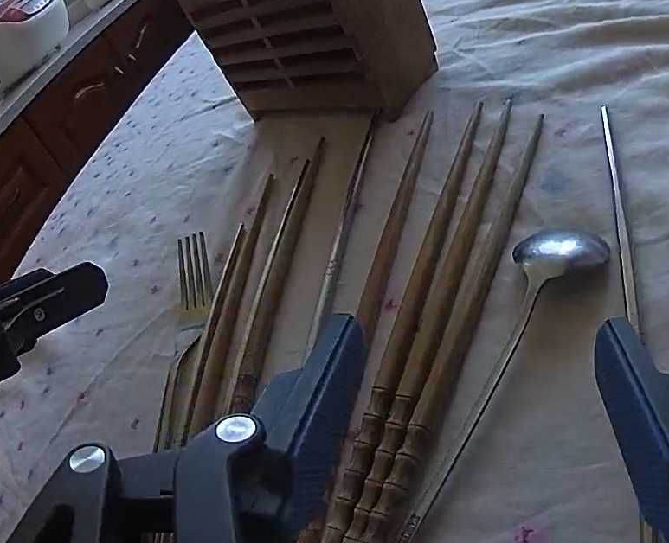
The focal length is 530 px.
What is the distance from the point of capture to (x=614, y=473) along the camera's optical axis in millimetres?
130

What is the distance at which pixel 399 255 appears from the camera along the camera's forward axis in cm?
23.0

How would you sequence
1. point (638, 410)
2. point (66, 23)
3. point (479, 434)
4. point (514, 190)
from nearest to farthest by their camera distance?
1. point (638, 410)
2. point (479, 434)
3. point (514, 190)
4. point (66, 23)

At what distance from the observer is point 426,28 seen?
30.3 centimetres

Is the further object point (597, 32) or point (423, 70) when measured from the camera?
point (423, 70)

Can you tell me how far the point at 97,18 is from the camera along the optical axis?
1303 mm

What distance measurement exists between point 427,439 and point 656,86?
0.644 ft

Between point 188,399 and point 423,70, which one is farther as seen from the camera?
point 423,70

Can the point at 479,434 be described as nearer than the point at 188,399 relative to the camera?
Yes

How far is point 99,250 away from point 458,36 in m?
0.304

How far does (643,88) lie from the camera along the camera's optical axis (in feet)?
0.710

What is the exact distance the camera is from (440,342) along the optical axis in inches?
7.38

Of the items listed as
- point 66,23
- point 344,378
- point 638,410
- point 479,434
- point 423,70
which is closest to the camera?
point 638,410

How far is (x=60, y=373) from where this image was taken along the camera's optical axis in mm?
304

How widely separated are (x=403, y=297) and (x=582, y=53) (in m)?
0.178

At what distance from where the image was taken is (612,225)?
0.595 feet

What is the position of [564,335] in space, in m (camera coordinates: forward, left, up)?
(0.165, -0.075, -0.023)

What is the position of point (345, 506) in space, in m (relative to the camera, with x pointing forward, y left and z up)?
(0.163, 0.000, -0.076)

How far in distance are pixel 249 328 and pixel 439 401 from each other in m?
0.103

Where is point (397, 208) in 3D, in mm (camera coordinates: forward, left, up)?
(243, -29, 29)

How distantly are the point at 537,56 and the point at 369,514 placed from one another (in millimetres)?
257

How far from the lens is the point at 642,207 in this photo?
17.8 cm

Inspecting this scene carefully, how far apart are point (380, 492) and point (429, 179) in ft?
0.494
